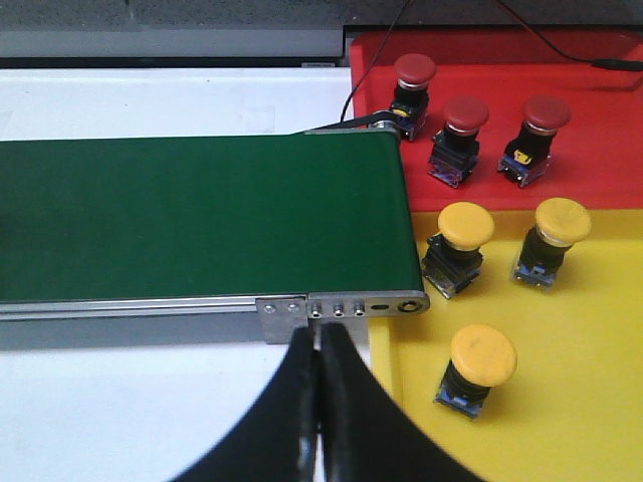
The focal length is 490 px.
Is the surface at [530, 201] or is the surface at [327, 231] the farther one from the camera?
The surface at [530, 201].
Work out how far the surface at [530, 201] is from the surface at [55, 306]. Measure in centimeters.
36.4 cm.
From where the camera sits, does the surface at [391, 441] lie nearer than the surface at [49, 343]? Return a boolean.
True
